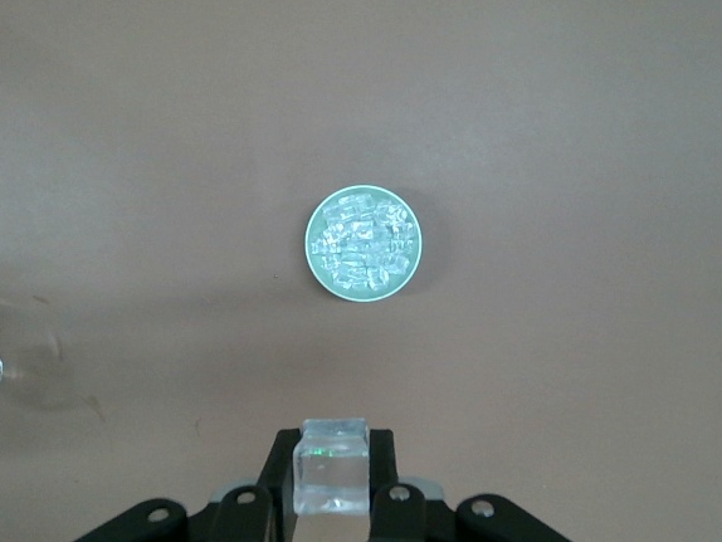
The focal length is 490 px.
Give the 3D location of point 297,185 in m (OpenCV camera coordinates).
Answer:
(-0.079, -0.106, 0.608)

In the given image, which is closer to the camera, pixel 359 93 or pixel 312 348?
pixel 359 93

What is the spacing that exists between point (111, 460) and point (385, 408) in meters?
0.383

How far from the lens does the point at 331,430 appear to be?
153mm

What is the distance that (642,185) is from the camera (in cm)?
59.9

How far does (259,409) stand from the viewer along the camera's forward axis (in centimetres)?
64.7

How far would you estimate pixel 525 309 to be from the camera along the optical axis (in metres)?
0.623

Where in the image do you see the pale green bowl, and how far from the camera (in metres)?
(364, 243), 0.577 metres

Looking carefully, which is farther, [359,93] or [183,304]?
[183,304]

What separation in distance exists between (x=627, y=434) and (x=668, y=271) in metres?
0.225

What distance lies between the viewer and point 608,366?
63.1cm

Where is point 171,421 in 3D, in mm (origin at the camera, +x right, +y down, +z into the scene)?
(-255, 203, 651)

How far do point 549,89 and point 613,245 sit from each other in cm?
21.0

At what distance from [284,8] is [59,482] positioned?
69.2cm

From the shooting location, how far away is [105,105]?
0.599 m

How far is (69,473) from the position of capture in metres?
0.664

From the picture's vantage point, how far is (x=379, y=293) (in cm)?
57.9
